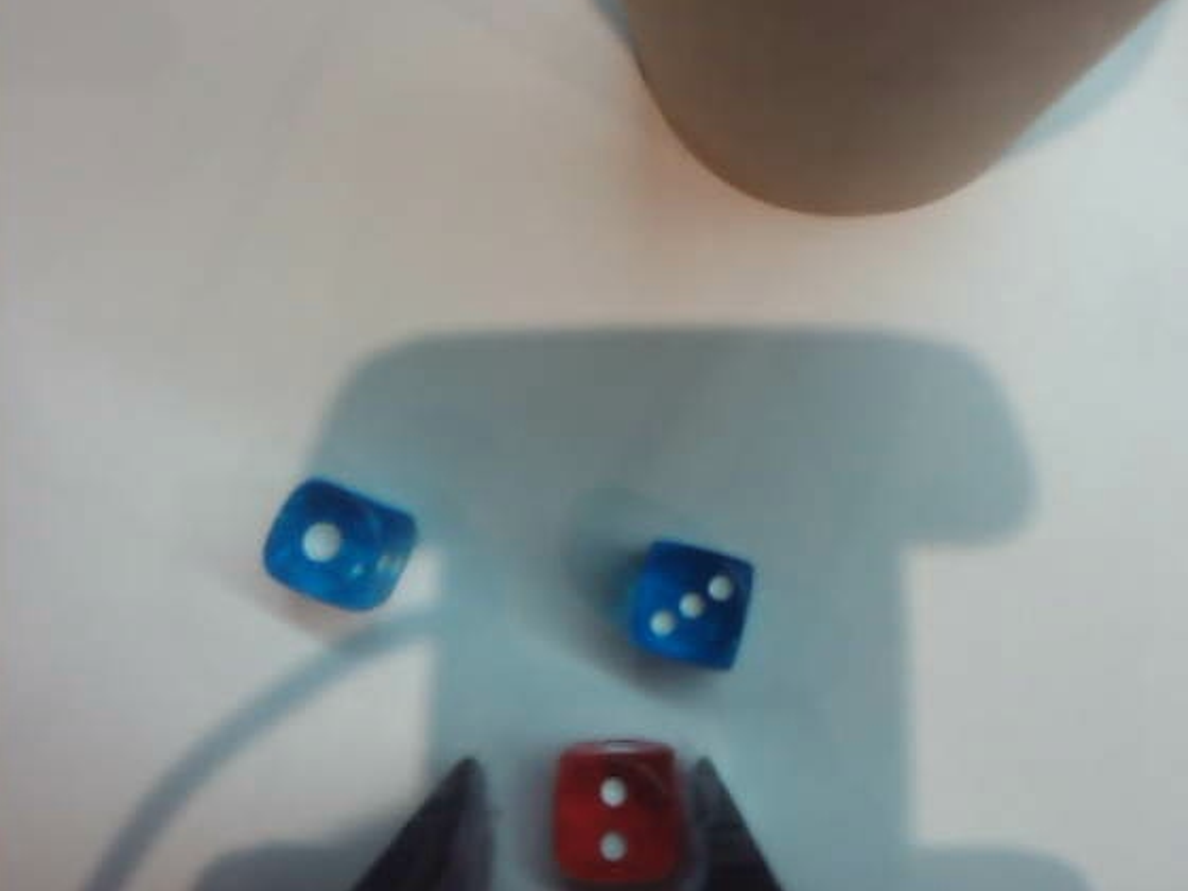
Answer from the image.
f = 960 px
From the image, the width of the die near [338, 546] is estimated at 1.4 cm.
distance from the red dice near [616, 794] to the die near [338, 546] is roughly 3.9 cm
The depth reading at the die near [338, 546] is 10.2 cm.
